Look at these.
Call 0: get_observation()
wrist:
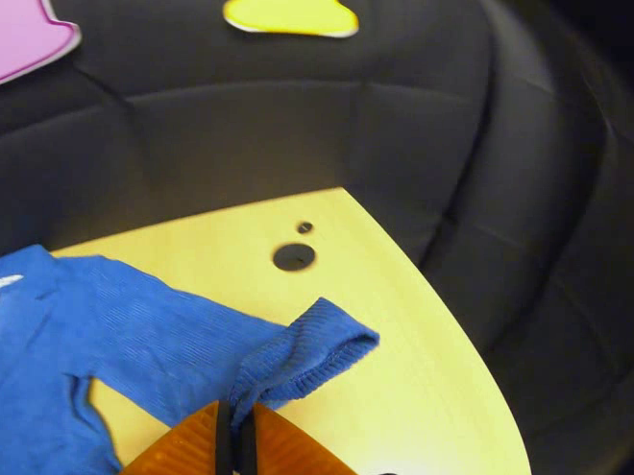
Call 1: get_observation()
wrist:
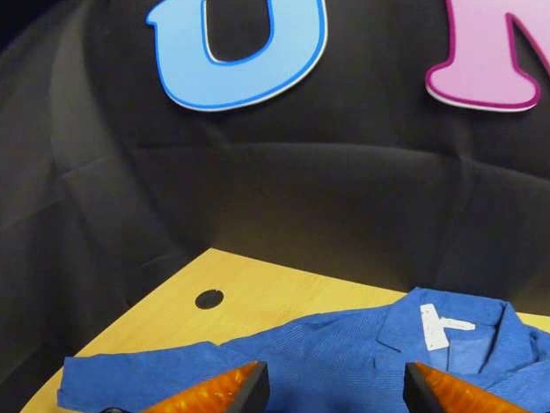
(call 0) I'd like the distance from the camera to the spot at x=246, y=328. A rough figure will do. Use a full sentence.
Measured from the camera, the spot at x=246, y=328 is 11 inches away.
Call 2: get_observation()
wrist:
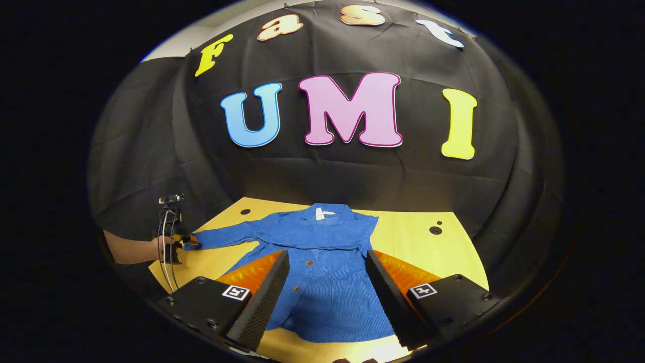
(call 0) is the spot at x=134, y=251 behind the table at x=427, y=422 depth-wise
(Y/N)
Y
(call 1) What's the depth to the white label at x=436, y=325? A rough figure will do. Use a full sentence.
Measured from the camera, the white label at x=436, y=325 is 12 inches away.
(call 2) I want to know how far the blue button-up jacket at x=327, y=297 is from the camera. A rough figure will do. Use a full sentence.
The camera sees the blue button-up jacket at x=327, y=297 at a depth of 12 inches.
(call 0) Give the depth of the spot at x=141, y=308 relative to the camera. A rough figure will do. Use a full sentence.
The estimated depth of the spot at x=141, y=308 from the camera is 11 inches.
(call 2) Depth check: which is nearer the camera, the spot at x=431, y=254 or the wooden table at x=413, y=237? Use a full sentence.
Out of the spot at x=431, y=254 and the wooden table at x=413, y=237, closest to the camera is the spot at x=431, y=254.
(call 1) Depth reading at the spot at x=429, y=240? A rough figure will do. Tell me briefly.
The spot at x=429, y=240 sits 13 inches from the camera.
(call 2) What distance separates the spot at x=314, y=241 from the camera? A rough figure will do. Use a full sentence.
From where the picture was taken, the spot at x=314, y=241 is about 20 inches away.
